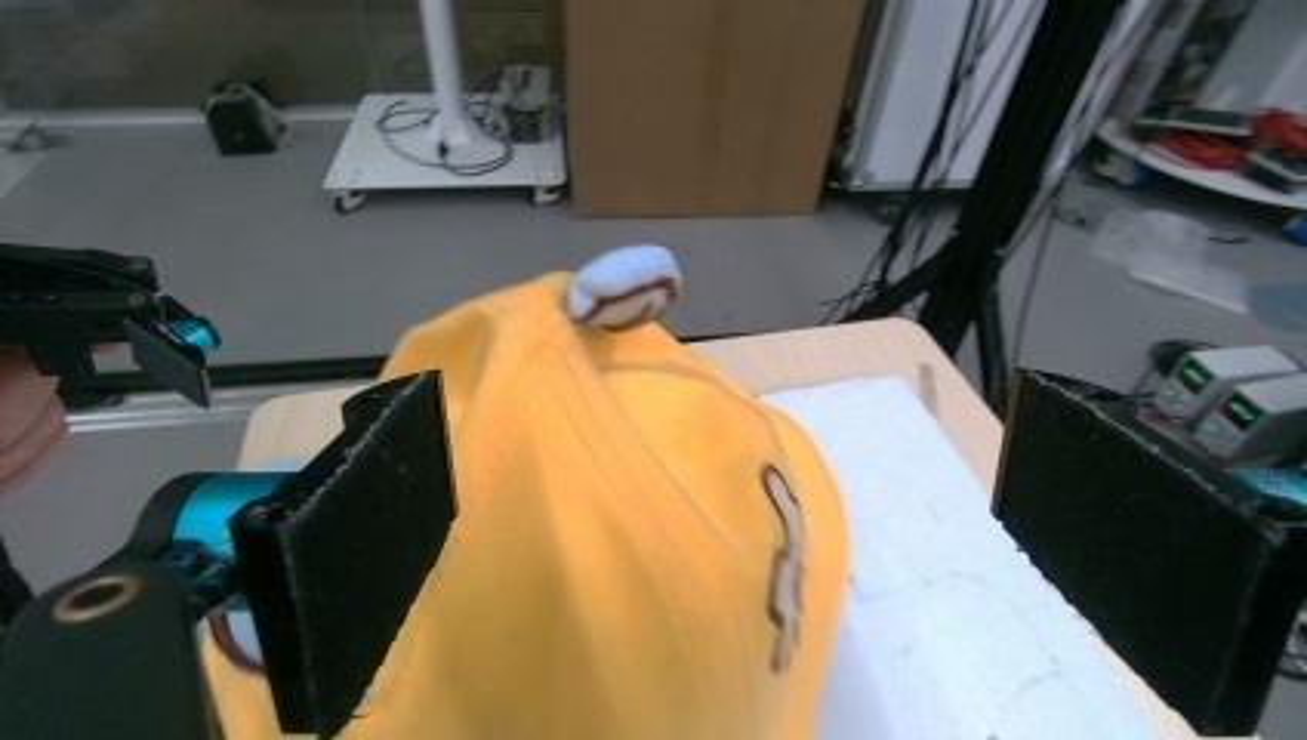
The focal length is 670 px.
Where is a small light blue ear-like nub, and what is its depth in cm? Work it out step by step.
Pixel: (624, 288)
Opposite edges: (571, 286), (679, 286)
Apparent span = 679 - 571 = 108 px
True span ≈ 3.1 cm
Depth = focal length × true span / apparent span = 670 × 3.1 / 108 = 19.2 cm
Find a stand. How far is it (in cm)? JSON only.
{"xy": [442, 140], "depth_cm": 204.3}
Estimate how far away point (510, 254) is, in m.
1.792
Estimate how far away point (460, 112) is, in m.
2.056
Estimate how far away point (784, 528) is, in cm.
15.9
